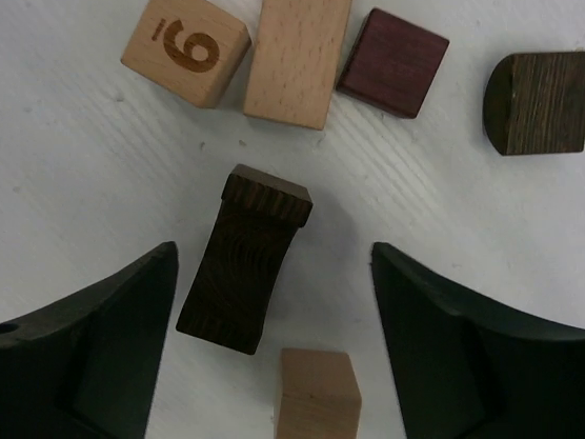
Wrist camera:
Query: If the light tan block at <186, 44> were pushed directly away from the centre of the photo, which way would it move in the image, left or right?
(A) left
(B) right
Result: A
Query: Which way, right or left, should the view swing so the shot moves off the dark brown block at <395, 59> and onto the light tan block at <186, 44>?
(A) left
(B) right
Result: A
